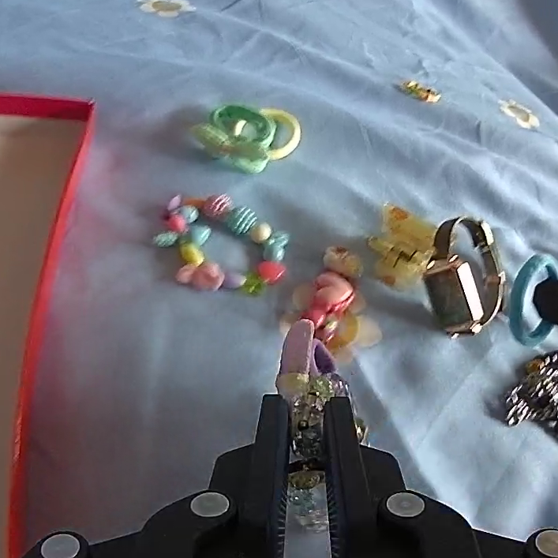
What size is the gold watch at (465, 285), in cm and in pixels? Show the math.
Actual size ≈ 6.1 cm
Edges: (447, 220), (478, 332)
Size in pixels = √((478 − 447)² + (332 − 220)²) = 116 px
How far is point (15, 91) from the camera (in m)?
0.252
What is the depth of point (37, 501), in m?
0.145
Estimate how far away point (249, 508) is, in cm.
7.8
